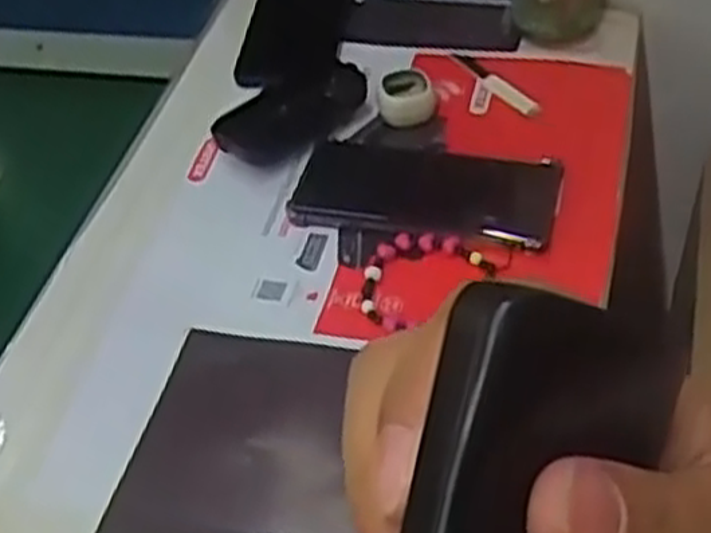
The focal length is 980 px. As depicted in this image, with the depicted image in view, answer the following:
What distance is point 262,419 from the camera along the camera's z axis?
53.2cm

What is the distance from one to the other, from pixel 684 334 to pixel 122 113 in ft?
1.907

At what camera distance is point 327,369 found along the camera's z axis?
21.46 inches

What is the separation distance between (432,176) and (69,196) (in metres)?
0.529

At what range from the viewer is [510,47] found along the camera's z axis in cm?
73.2

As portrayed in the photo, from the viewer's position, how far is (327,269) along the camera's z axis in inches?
23.46

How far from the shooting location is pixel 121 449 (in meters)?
0.519

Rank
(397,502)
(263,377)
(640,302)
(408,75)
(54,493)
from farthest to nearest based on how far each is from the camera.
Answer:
(640,302) → (408,75) → (263,377) → (54,493) → (397,502)

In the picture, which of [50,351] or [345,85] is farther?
[345,85]

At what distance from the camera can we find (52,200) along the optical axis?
105.4cm

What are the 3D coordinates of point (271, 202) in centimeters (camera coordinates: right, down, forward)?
(-5.3, -4.1, 63.7)

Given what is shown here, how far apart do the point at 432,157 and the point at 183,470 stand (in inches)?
10.42

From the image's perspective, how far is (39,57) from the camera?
927 mm

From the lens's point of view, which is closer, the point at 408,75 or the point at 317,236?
the point at 317,236

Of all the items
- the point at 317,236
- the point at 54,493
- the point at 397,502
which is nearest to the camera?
the point at 397,502

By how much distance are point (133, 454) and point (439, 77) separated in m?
0.346

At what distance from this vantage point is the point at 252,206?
2.122ft

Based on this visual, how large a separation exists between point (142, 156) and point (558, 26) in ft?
1.060

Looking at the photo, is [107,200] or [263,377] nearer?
[263,377]

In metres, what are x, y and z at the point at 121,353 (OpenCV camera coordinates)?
(-0.133, 0.050, 0.565)

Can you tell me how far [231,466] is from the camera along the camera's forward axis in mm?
513

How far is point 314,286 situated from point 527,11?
0.291 m

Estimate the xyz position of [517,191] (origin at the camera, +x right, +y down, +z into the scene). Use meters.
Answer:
(0.107, -0.050, 0.648)
